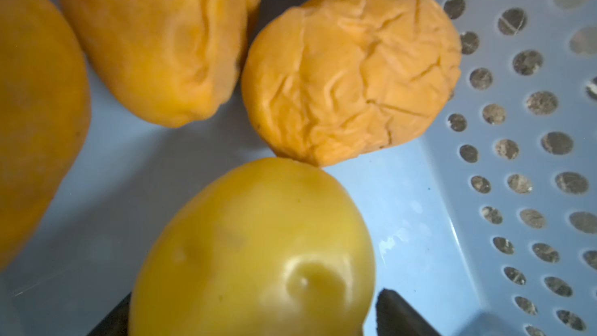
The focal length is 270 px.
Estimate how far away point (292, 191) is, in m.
0.07
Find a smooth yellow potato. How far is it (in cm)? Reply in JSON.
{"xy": [247, 246], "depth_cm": 6.4}
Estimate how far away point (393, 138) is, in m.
0.09
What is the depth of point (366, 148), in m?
0.09
